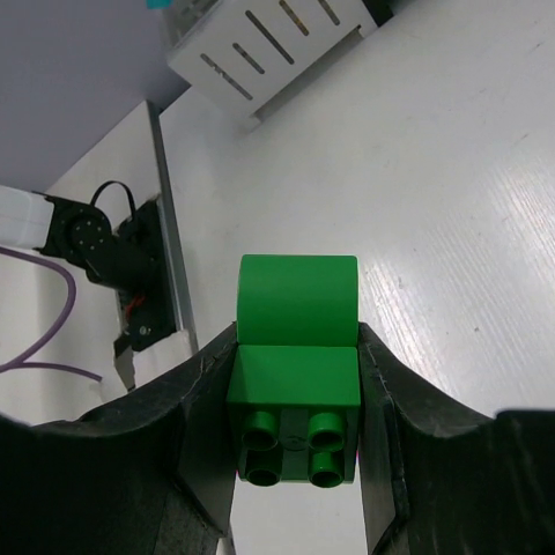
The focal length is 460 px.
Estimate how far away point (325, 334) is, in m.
0.12
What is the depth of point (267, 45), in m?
0.47
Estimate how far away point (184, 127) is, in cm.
64.0
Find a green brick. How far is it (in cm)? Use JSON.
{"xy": [293, 396], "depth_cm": 10.8}
